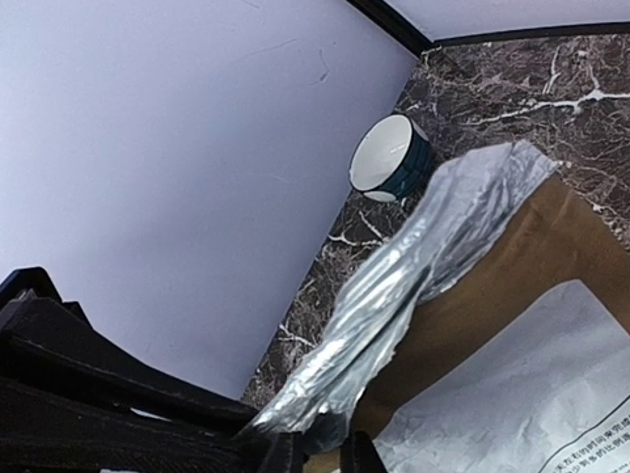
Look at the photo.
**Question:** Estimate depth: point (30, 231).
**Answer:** 0.55 m

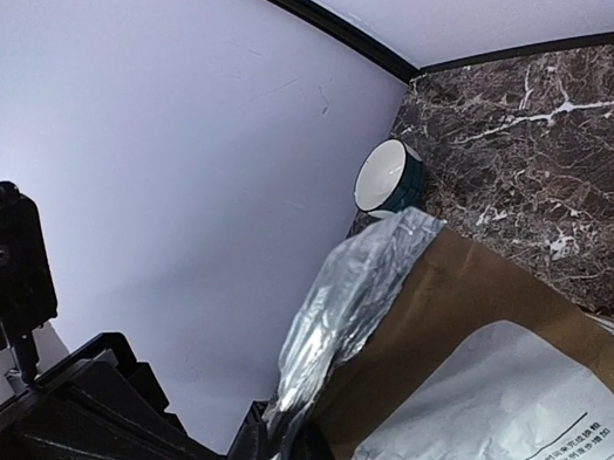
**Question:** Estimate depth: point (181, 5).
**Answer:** 0.57 m

